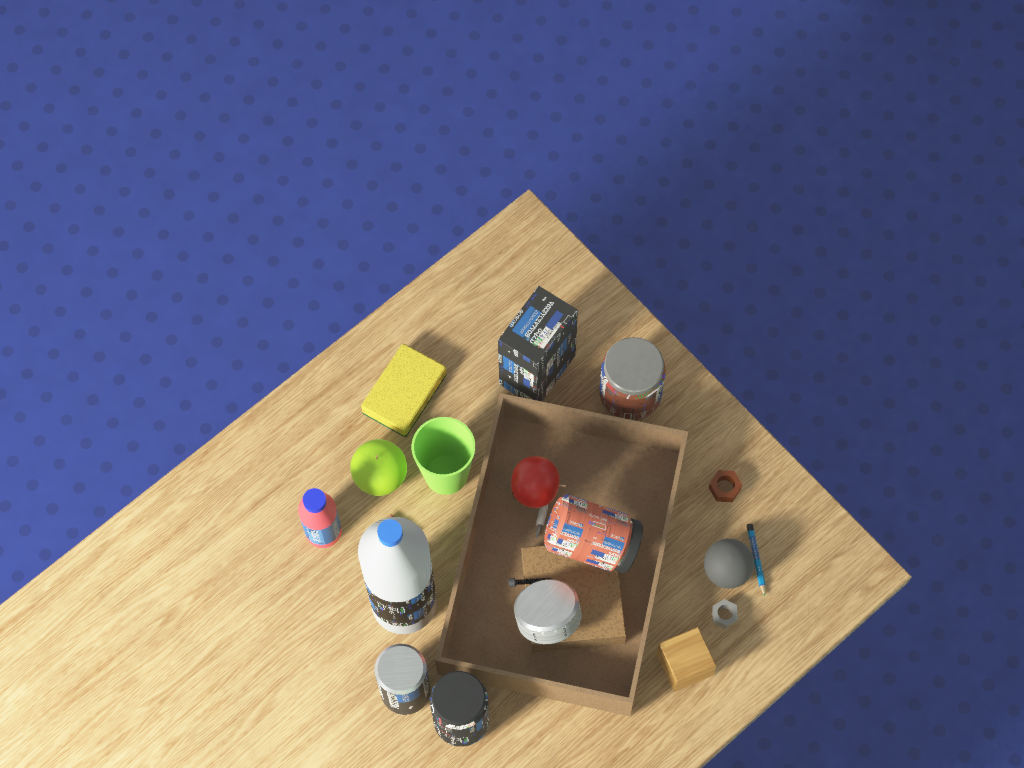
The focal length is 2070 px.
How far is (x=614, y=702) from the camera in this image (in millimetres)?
2668

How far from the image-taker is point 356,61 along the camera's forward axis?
12.978 ft

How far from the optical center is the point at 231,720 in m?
2.723

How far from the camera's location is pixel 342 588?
2789 mm

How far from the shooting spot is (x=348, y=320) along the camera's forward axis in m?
3.754

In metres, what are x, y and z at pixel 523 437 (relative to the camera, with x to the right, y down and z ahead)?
(0.016, 0.074, 2.864)

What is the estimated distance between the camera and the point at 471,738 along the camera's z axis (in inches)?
105.04

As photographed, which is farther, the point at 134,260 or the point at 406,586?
the point at 134,260

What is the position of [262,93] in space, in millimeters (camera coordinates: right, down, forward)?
(-473, -551, 3931)

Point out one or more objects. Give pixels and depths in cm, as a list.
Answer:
- jar (593, 534): 267.8 cm

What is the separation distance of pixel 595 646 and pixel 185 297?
4.395 feet

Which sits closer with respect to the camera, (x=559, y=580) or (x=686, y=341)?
(x=559, y=580)

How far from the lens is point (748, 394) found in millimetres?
3695

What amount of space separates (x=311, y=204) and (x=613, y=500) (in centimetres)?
123.6

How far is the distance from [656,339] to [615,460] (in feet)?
0.630

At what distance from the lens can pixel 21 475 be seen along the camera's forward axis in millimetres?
3648

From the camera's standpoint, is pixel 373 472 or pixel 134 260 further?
pixel 134 260

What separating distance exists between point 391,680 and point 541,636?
20.2cm
